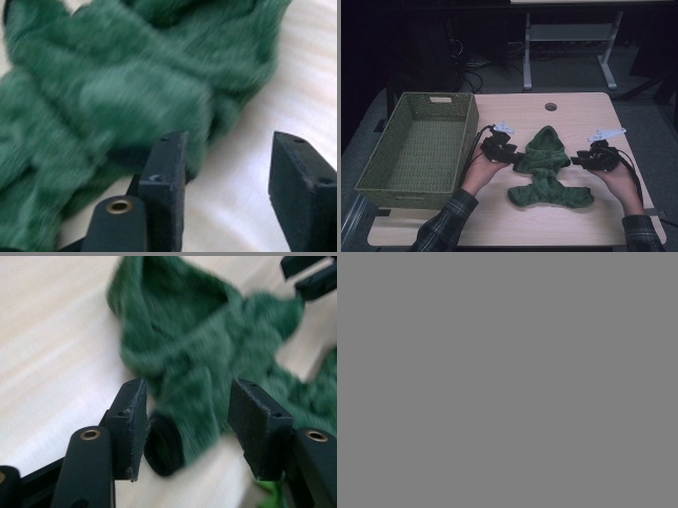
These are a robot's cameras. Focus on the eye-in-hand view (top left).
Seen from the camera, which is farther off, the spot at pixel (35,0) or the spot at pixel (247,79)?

The spot at pixel (35,0).

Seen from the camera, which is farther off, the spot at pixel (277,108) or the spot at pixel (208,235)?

The spot at pixel (277,108).

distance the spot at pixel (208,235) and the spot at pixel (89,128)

Roughly 7.8 cm.

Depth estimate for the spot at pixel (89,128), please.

Roughly 15.5 cm.

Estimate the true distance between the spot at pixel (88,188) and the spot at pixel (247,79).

Roughly 9.7 cm.

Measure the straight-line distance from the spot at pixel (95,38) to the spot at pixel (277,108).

Roughly 10.9 cm.

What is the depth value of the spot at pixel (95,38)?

Roughly 17.0 cm.

